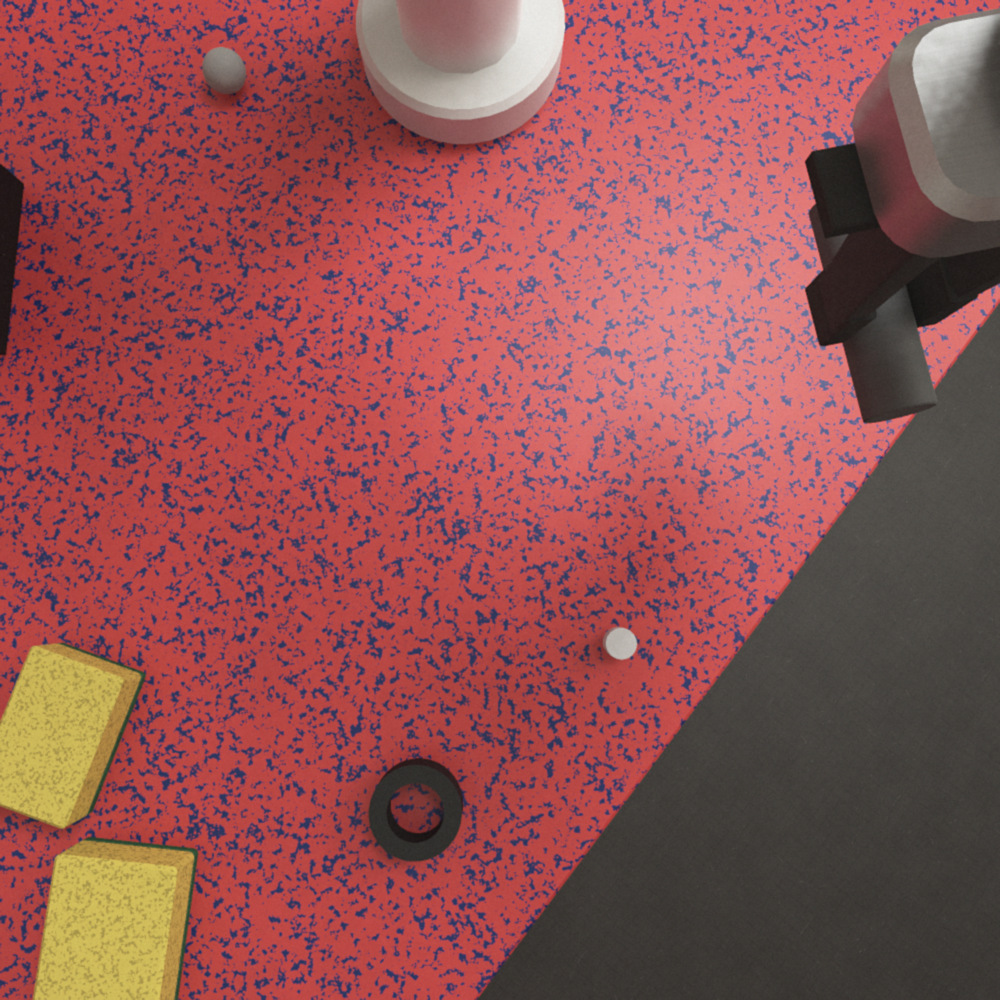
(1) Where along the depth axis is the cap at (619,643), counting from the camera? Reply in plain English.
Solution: I'd estimate 47.5cm.
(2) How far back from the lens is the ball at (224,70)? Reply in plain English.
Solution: Somewhere near 50.2cm.
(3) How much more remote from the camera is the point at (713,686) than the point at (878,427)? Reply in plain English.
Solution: About 66.5cm further away.
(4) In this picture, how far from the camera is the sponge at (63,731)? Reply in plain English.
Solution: I'd say 45.0cm.
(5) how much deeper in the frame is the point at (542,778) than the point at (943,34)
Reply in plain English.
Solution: My estimate is 29.8cm.
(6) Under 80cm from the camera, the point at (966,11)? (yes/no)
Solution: yes
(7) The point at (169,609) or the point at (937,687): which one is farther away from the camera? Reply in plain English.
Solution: The point at (937,687) sits farther back.
